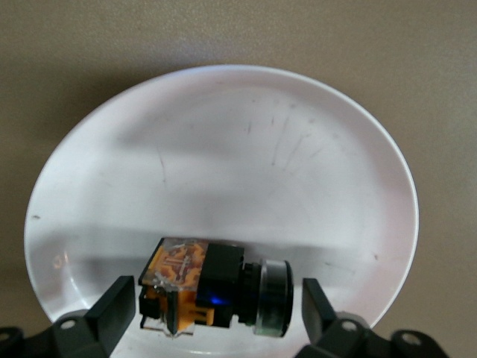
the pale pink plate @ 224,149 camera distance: 0.14 meters
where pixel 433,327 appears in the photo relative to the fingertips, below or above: below
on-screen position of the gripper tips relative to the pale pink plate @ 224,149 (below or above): below
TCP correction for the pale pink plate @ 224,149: 0.00 meters to the right; 0.08 meters up
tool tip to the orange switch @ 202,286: 0.04 meters
